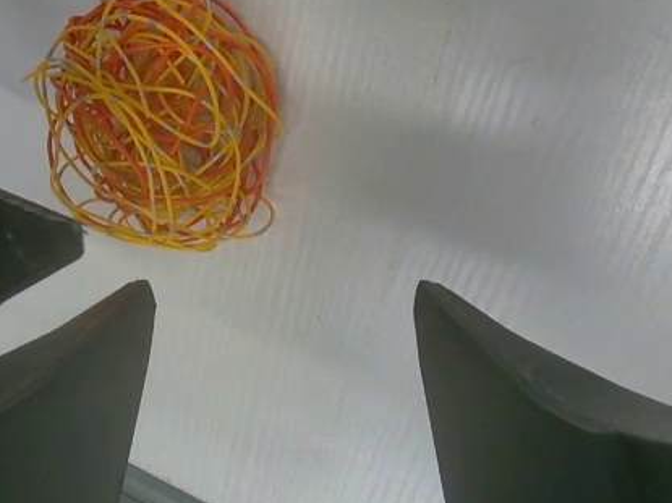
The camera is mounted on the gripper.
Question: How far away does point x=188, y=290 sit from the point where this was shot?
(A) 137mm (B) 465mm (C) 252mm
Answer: C

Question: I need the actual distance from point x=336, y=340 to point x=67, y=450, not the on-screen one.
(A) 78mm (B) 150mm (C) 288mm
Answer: B

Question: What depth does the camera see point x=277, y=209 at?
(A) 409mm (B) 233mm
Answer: B

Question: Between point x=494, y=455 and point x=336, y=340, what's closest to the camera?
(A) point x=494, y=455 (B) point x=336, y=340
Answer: A

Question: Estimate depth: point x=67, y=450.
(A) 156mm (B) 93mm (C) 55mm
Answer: B

